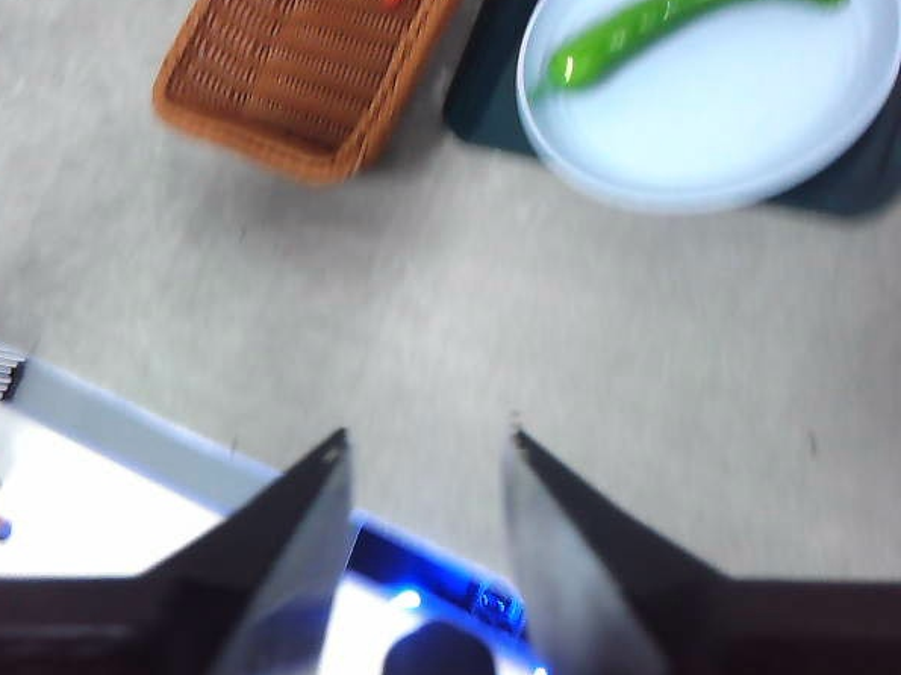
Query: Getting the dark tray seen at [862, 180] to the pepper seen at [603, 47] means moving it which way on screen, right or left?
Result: left
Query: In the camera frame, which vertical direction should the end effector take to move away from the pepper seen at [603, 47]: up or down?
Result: down
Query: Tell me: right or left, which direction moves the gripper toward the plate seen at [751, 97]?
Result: right
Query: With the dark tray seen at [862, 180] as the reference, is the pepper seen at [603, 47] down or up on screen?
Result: up
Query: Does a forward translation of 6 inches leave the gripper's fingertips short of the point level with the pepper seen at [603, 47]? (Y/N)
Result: Y
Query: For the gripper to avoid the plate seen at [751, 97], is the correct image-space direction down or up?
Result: down
